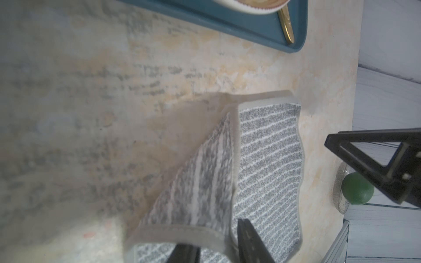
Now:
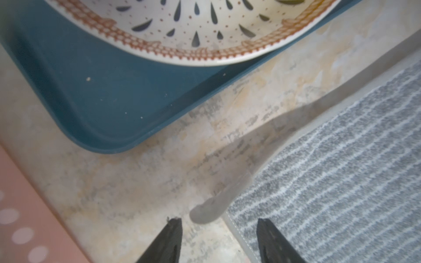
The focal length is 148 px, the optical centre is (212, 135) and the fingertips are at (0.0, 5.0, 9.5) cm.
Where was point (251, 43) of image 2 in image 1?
out of view
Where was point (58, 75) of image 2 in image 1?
out of view
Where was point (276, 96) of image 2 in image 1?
[203, 65]
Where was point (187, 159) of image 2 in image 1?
[71, 56]
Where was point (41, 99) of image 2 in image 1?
out of view
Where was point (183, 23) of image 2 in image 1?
out of view
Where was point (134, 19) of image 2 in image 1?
out of view
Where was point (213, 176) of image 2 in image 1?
[104, 99]
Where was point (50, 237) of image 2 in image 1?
out of view
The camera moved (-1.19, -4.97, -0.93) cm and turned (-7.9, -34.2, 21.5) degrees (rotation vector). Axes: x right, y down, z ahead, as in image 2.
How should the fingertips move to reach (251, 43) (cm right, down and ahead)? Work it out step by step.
In image 1: out of view, so can't triangulate
Depth: about 8.2 cm
Right of the camera: about 2.1 cm
Down from the camera: about -4.8 cm
From the fingertips = (right, down, depth) - fingertips = (2.1, -4.8, 8.2) - (0.0, 5.0, 9.5) = (2.1, -9.8, -1.3) cm
If I closed now, would that point be between the fingertips? no
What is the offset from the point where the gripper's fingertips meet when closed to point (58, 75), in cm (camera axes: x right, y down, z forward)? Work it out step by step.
In image 1: out of view, so can't triangulate
Depth: about 10.3 cm
Right of the camera: about -10.8 cm
Down from the camera: about -4.0 cm
From the fingertips = (right, down, depth) - fingertips = (-10.8, -4.0, 10.3) - (0.0, 5.0, 9.5) = (-10.8, -9.0, 0.8) cm
If I closed now, would that point be between the fingertips? no
